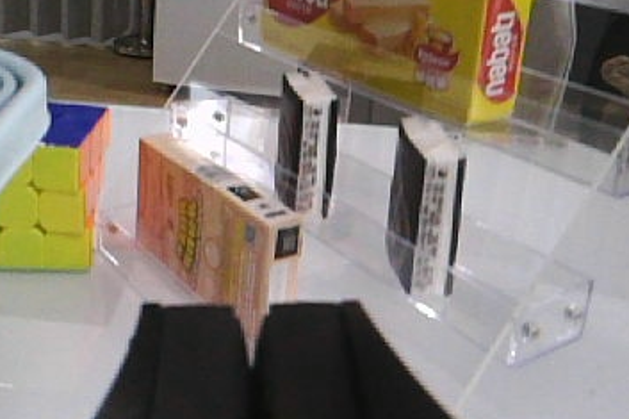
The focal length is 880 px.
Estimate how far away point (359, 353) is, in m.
0.101
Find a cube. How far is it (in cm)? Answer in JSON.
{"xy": [49, 191], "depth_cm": 56.3}
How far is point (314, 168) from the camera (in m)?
0.505
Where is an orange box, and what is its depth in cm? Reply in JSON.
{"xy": [207, 232], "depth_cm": 53.1}
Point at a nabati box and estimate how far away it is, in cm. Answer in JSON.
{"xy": [392, 11], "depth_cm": 50.3}
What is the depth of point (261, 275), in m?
0.488
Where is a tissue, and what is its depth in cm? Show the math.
Pixel: (307, 143)
Edges: (302, 211), (310, 73)
Span in pixels = √((310 - 302)² + (211 - 73)²) = 138 px
Actual span ≈ 8.2 cm
Distance = focal length · actual span / span in pixels = 880 · 8.2 / 138 = 52.3 cm
